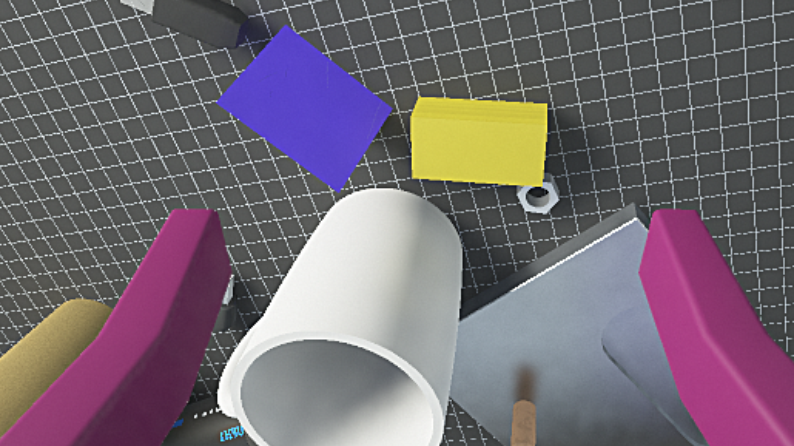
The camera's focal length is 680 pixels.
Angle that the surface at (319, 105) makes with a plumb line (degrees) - 23°
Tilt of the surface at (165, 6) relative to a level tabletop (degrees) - 1°
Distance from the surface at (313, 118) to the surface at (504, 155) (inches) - 3.1 in
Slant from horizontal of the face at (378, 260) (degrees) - 88°
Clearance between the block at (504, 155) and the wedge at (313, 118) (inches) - 0.5 in
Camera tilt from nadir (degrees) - 36°
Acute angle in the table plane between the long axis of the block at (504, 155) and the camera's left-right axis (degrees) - 2°
